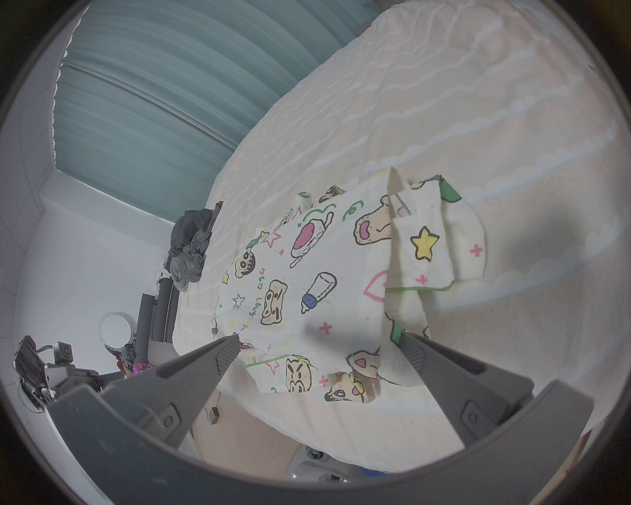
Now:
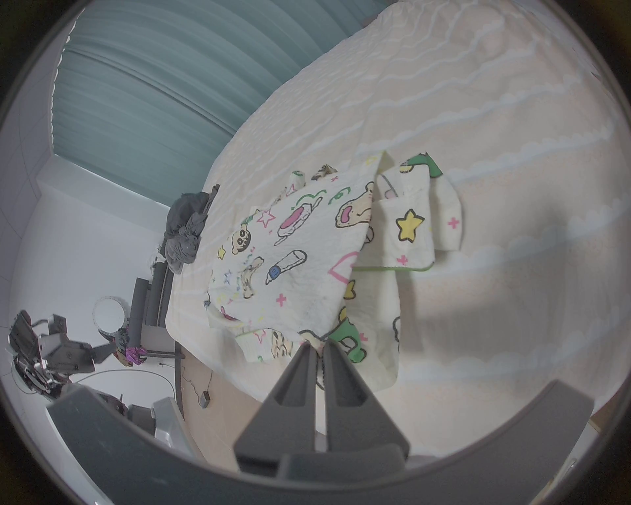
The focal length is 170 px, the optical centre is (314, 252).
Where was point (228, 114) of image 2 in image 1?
[228, 130]
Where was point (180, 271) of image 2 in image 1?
[186, 289]
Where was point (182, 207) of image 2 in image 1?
[186, 225]
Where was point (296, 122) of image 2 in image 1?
[297, 137]
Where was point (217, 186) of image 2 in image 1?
[220, 203]
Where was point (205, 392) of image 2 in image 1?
[214, 408]
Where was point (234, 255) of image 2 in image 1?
[239, 279]
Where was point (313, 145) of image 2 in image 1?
[317, 162]
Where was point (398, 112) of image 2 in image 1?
[406, 125]
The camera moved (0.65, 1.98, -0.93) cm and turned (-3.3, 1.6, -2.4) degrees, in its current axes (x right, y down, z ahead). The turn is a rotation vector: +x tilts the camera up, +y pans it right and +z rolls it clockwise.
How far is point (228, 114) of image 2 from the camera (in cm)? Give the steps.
Match in image 1: (228, 130)
Lens distortion: too large to triangulate
Depth by eye ≈ 113.4 cm
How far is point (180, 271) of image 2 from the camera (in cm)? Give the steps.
Match in image 1: (186, 289)
Lens distortion: too large to triangulate
Depth by eye ≈ 73.8 cm
